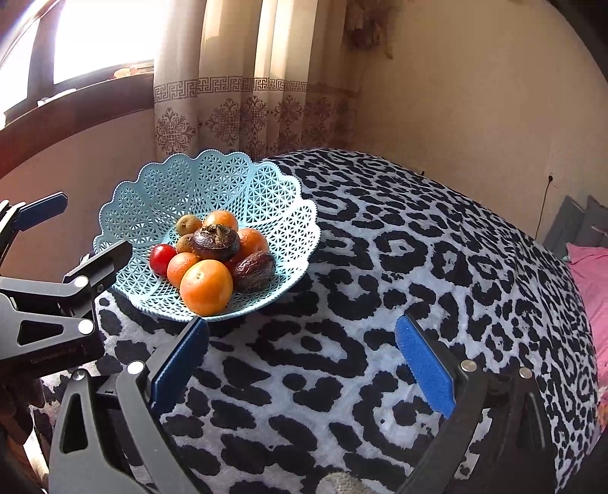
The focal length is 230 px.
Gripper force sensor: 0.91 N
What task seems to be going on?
The gripper seems to be sorting or picking up fruit at a basket.
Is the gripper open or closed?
The front gripper is open
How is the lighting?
Bright daylight comes in through a window at the upper left, which looks overexposed.
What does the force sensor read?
The gripper force sensor reads 0.91 N.
Work out how far the curtain at x=243, y=95 is from the camera's viewpoint. (Unit: cm)
58.6cm.
